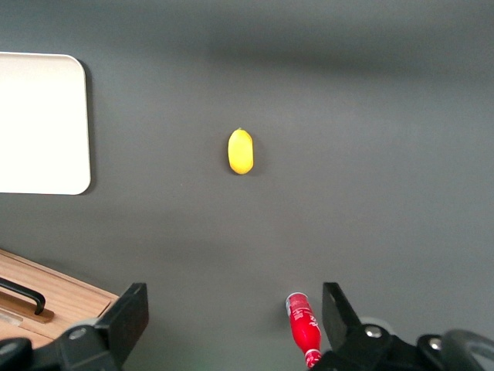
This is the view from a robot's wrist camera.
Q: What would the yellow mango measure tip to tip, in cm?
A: 8.6
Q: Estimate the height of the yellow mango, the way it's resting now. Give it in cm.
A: 4.4
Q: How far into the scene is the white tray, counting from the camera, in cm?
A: 58.1
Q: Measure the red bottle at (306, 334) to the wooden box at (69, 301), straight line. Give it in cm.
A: 45.5
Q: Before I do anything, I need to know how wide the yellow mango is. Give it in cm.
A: 4.6
